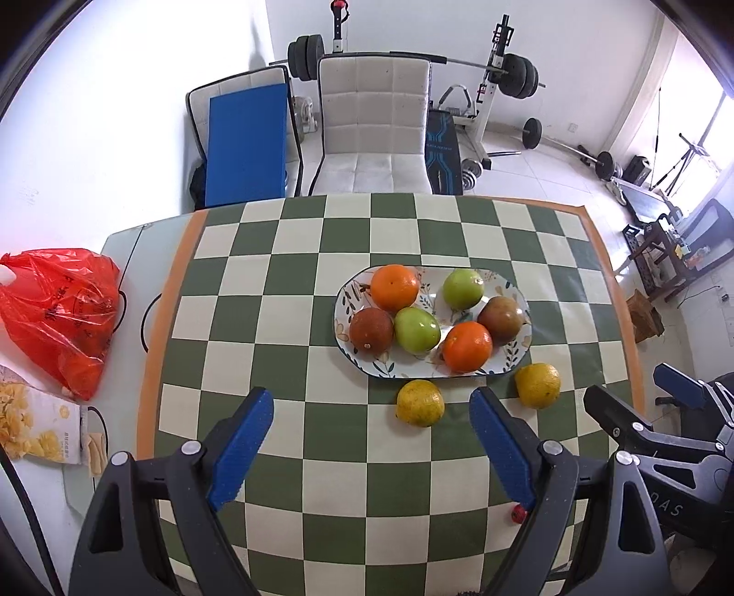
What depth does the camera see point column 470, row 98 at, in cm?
151.6
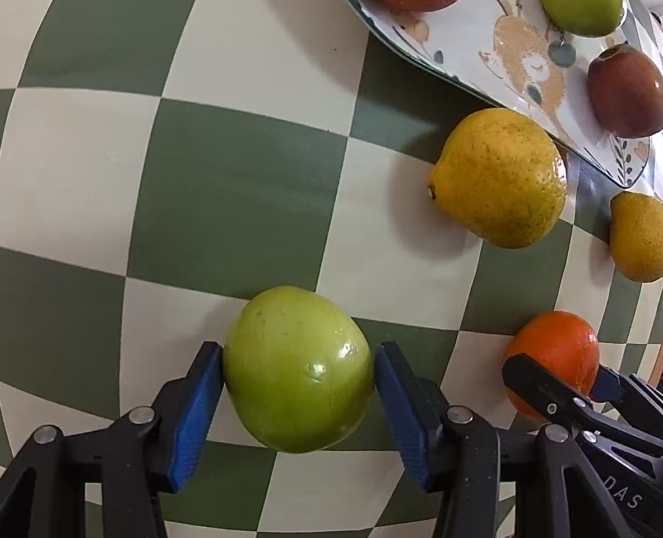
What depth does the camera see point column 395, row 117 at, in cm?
13.8
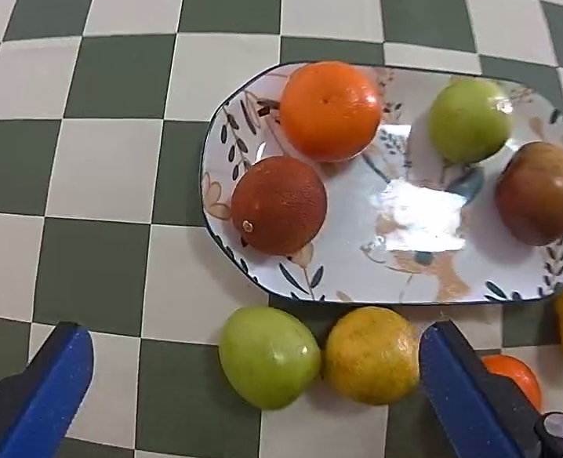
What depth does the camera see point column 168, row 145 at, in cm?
31.8
